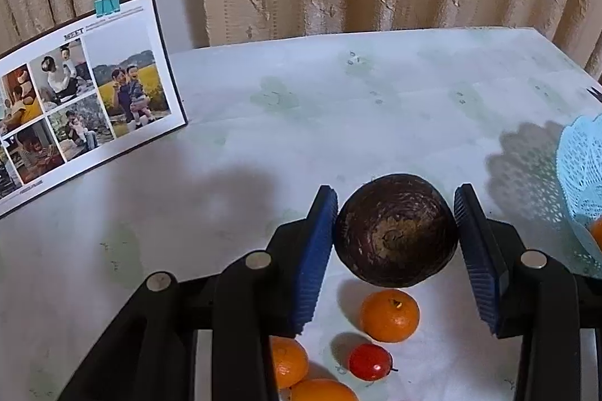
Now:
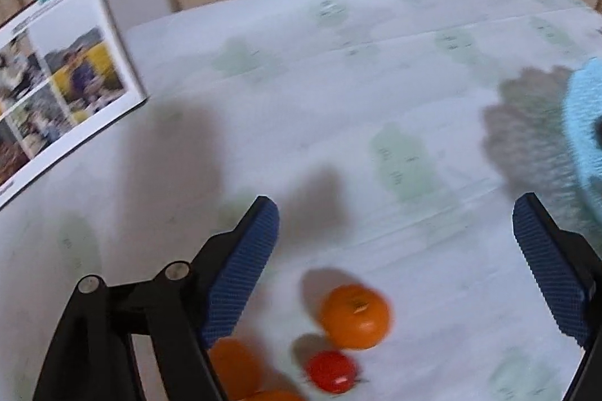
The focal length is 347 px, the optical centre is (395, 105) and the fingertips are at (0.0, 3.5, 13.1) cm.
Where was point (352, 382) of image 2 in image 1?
[387, 370]
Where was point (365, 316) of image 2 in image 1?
[400, 312]
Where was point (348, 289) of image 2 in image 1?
[386, 292]
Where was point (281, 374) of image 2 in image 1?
[322, 366]
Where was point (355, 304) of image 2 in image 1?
[393, 302]
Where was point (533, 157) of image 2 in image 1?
[529, 197]
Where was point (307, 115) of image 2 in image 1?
[341, 152]
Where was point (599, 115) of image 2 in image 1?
[584, 164]
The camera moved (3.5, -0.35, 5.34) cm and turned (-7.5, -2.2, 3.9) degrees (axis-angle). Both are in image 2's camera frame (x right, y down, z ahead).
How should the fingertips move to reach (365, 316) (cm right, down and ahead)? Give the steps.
Match in image 1: (400, 312)
Lens distortion: large, but it mostly cancels out here
With the camera's turn undone = (400, 312) rotated by (7.5, 2.2, -3.9) degrees = (424, 254)
Disparity in y = 254 - 316 = -62 px
Pixels from centre = 254 - 105 = 149 px
Depth = (focal length * move down - pixels from centre * move ahead) / disparity = (347 * (-0.35) - 149 * 5.34) / (-62) = (-121.45 - 795.66) / (-62) = -917.11 / (-62) = 14.8 cm
Right of the camera ~ -1.5 cm
Down from the camera ~ 10.4 cm
From the fingertips = (right, down, depth) - fingertips = (-1.5, 10.4, 14.8) - (0.0, 3.5, 13.1) = (-1.5, 6.9, 1.7) cm
Is that point where the fingertips would close? no
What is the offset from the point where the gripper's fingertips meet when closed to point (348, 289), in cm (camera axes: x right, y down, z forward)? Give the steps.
Match in image 1: (386, 292)
Lens distortion: too large to triangulate
Depth by eye ~ 16.4 cm
Right of the camera ~ -2.5 cm
Down from the camera ~ 9.7 cm
From the fingertips = (right, down, depth) - fingertips = (-2.5, 9.7, 16.4) - (0.0, 3.5, 13.1) = (-2.5, 6.2, 3.3) cm
Is that point where the fingertips would close? no
